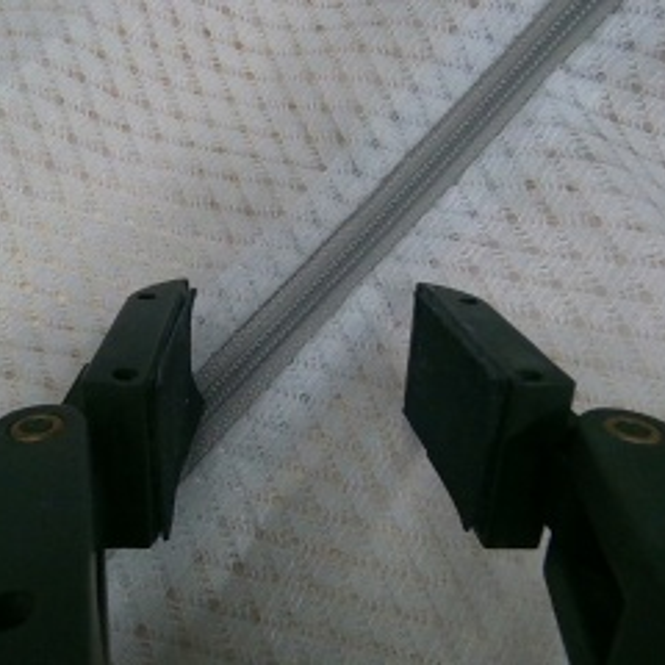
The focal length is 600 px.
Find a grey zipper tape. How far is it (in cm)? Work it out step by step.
Position in the image: (245, 367)
Edges: (364, 201), (401, 235)
Apparent span = √((401 − 364)² + (235 − 201)²) = 50 px
Physical span ≈ 1.1 cm
Distance from the camera = focal length × physical span / apparent span = 600 × 1.1 / 50 = 13.2 cm
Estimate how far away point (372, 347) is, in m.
0.123
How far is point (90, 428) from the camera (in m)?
0.077
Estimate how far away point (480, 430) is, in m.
0.078
